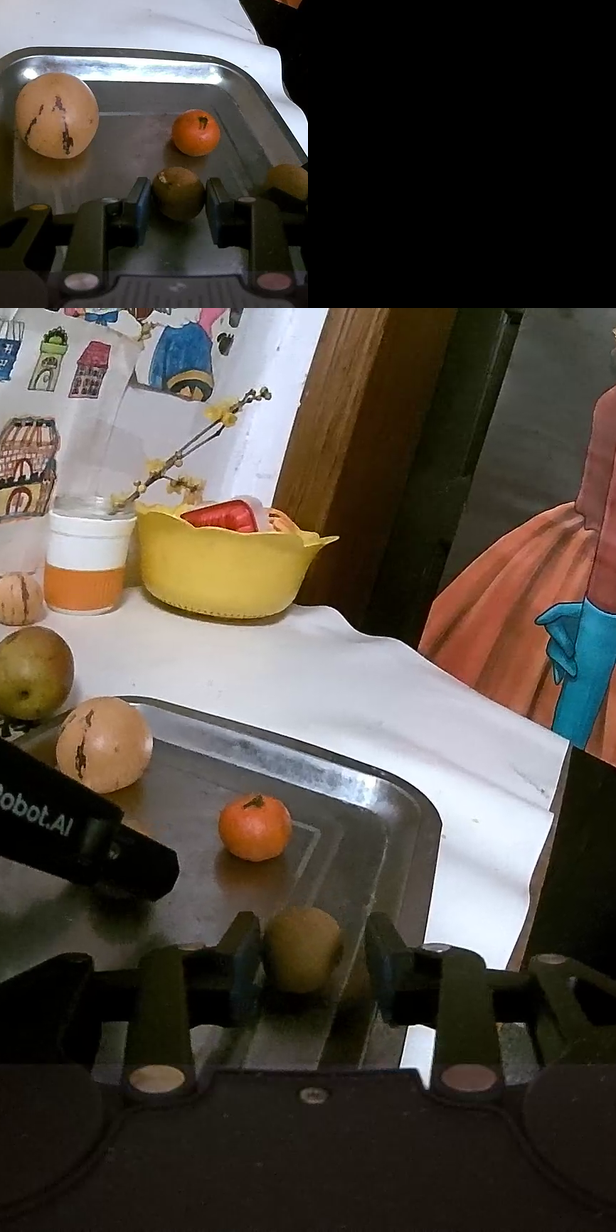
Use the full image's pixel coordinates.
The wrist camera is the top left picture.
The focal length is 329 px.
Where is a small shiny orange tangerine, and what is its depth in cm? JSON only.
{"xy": [196, 133], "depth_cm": 19.1}
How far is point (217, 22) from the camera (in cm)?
38.3
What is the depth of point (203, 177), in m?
0.193
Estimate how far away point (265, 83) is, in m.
0.310
